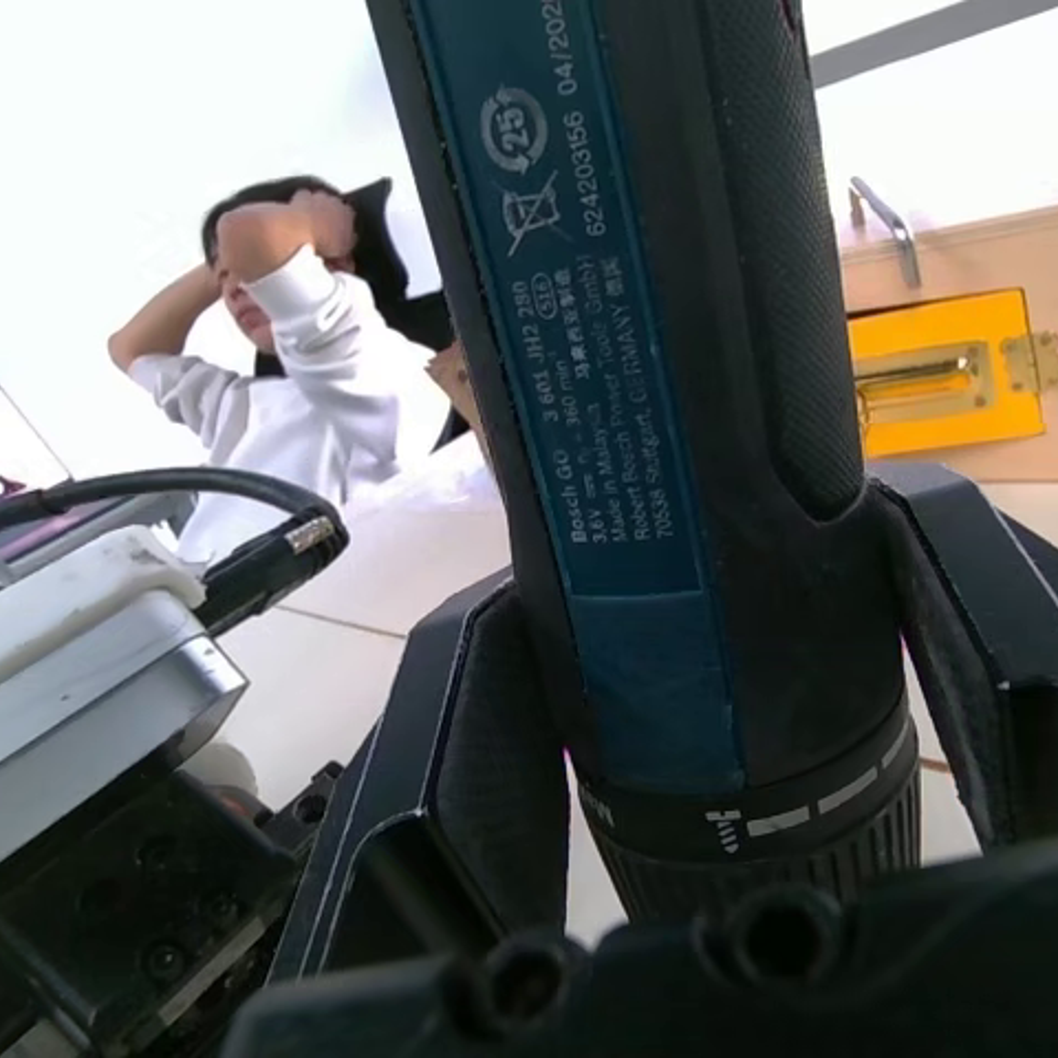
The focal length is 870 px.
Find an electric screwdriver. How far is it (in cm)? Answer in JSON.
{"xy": [616, 153], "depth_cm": 6.6}
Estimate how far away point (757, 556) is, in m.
0.08
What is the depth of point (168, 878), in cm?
11.8
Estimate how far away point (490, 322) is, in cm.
7.3
